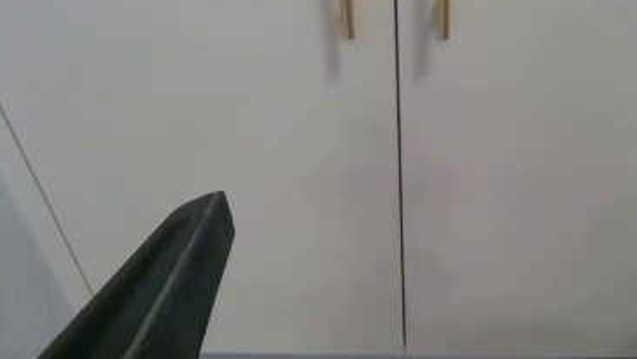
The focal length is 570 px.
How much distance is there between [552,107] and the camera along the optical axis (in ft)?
1.738

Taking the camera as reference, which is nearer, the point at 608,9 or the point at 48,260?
the point at 608,9

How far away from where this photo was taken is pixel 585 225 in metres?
0.599

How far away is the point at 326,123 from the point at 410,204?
12.8 cm

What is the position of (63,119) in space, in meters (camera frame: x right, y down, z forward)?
(-0.247, -0.057, 0.615)

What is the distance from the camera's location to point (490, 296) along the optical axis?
0.681m

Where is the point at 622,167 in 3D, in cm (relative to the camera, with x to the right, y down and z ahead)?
(30.8, -1.4, 55.3)

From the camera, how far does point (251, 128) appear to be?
0.591m

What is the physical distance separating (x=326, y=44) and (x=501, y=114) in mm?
176

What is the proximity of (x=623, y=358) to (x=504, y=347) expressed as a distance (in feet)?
0.700

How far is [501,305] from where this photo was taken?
68.9cm

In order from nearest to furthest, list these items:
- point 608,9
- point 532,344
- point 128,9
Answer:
1. point 608,9
2. point 128,9
3. point 532,344

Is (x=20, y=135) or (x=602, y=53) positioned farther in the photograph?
(x=20, y=135)

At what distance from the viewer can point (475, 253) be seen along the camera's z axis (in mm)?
645

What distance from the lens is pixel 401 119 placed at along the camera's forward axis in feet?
1.843

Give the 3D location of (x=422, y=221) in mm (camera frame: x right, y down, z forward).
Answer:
(115, 46, 628)

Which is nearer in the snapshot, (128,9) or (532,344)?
(128,9)

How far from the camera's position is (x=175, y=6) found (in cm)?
53.1

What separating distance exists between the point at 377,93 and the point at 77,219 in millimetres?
376

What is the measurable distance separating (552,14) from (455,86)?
0.103 m

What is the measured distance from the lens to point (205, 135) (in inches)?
23.72

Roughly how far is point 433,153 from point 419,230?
0.103 metres

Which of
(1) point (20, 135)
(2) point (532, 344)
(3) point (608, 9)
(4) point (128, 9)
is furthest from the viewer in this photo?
(2) point (532, 344)
